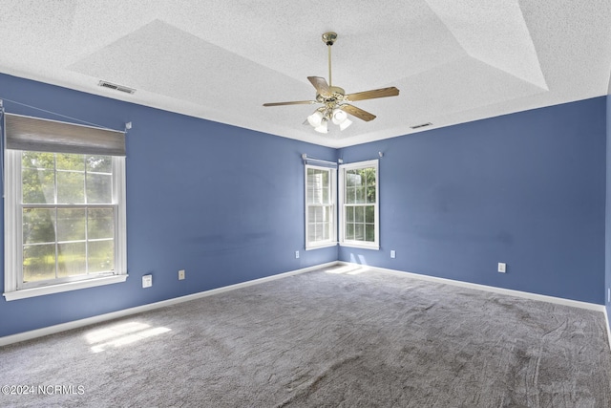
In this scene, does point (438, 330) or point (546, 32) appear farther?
point (438, 330)

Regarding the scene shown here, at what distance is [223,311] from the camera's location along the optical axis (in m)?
3.52

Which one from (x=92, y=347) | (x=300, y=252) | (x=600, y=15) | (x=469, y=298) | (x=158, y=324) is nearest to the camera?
(x=600, y=15)

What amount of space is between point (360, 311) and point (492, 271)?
2108 millimetres

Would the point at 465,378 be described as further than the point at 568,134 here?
No

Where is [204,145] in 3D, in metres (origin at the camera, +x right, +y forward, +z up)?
(-1.37, 4.18, 0.79)

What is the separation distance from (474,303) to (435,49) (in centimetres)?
292

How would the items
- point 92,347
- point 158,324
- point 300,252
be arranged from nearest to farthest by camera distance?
point 92,347, point 158,324, point 300,252

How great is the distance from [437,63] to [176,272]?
3.75 m

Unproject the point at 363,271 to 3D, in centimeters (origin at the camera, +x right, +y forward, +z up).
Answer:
(103, 547, -121)

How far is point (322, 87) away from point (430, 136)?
10.5ft

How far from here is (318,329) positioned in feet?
9.92

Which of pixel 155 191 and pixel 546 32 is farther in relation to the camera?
pixel 155 191

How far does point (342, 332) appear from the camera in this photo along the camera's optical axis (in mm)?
2930

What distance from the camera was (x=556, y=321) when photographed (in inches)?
124

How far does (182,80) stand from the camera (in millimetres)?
3104

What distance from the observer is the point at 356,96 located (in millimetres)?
2305

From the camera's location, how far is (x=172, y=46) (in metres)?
2.58

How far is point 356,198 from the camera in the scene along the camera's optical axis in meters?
5.99

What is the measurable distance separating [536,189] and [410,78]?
2235mm

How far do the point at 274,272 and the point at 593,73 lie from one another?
4509 millimetres

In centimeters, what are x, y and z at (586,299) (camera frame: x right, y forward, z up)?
(323, 352, -110)

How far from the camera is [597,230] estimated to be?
11.4ft
